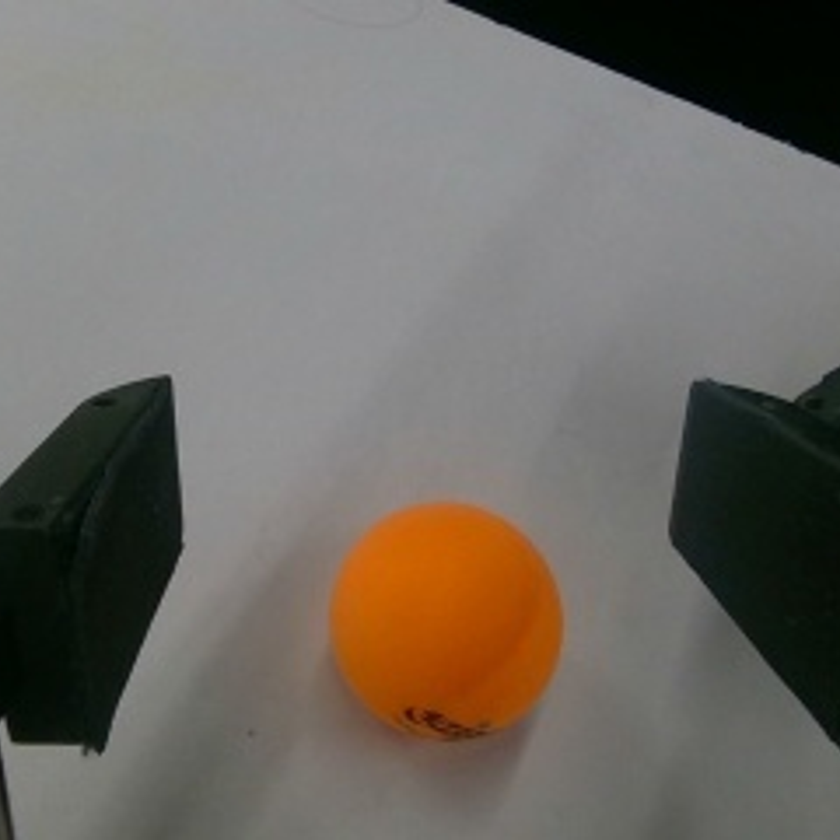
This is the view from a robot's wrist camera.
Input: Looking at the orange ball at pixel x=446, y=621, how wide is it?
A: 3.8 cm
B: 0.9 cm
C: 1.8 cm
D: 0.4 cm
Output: A
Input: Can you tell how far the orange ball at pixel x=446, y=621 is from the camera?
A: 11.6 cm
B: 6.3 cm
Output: A
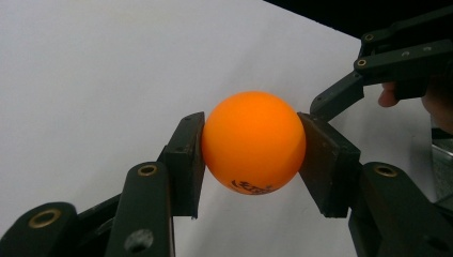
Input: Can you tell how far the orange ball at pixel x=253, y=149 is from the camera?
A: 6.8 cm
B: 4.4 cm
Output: A
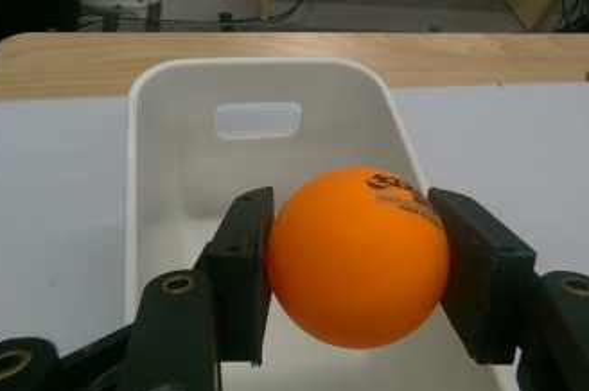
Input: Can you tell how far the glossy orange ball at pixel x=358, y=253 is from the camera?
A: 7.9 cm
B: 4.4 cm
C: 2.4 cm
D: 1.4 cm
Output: A
